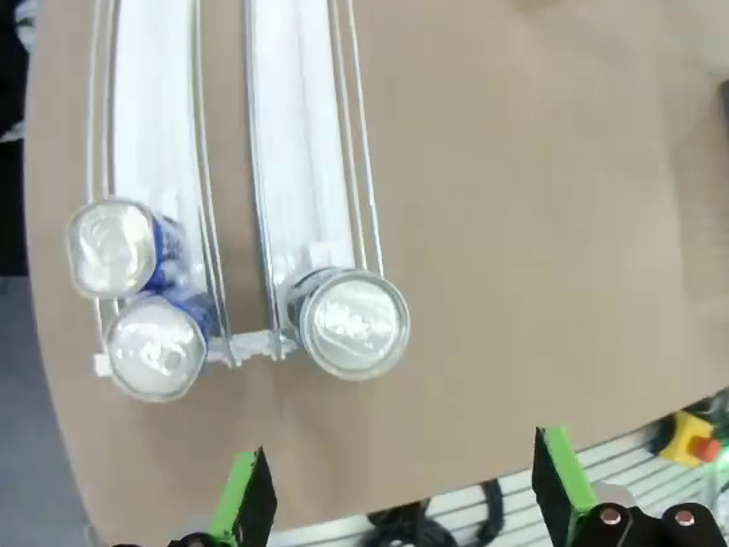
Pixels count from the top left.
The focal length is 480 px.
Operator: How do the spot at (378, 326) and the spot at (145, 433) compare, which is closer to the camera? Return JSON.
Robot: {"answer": "spot at (378, 326)"}
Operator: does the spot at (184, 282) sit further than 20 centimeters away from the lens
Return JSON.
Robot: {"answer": true}
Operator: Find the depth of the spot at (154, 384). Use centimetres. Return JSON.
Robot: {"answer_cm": 22.0}
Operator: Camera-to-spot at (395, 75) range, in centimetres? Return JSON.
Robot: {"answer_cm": 39.9}
